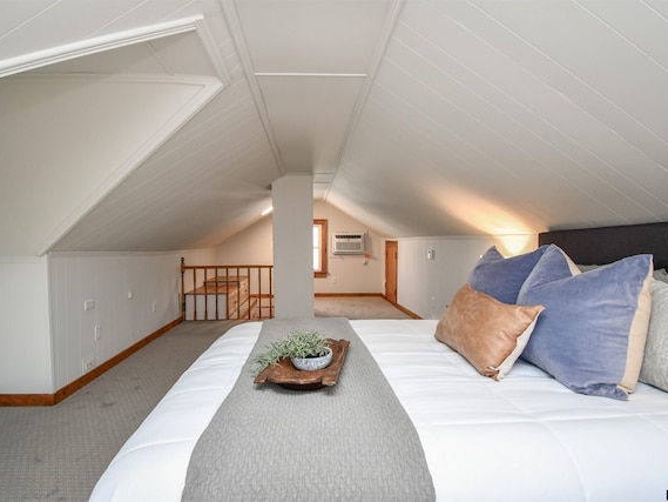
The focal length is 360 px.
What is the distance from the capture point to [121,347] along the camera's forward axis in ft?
11.7

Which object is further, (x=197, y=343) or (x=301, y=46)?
(x=197, y=343)

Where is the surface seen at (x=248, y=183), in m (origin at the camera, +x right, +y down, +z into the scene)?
(-1.02, -0.79, 4.24)

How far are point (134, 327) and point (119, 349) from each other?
400 millimetres

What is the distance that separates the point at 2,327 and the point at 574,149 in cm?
376

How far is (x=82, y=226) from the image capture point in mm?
2466

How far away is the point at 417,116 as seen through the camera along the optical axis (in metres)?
2.22

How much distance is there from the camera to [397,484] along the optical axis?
34.8 inches

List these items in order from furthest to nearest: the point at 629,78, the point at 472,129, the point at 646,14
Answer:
the point at 472,129 → the point at 629,78 → the point at 646,14

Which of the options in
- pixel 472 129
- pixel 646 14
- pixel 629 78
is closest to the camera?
pixel 646 14

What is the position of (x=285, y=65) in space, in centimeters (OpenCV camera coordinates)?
(-26, -101, 196)

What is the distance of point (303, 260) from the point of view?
4.41 meters

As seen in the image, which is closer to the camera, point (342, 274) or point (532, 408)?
point (532, 408)

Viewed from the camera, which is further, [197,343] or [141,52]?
[197,343]

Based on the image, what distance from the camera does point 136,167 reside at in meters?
2.21

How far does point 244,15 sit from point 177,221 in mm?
2769

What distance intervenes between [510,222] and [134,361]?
148 inches

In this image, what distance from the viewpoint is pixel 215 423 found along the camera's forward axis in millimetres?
1039

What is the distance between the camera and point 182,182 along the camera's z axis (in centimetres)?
297

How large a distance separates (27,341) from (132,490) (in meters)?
2.38

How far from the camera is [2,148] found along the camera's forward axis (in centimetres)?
197

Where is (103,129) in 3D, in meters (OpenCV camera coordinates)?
(-1.34, -0.70, 2.06)

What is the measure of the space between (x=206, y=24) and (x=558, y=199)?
219 cm
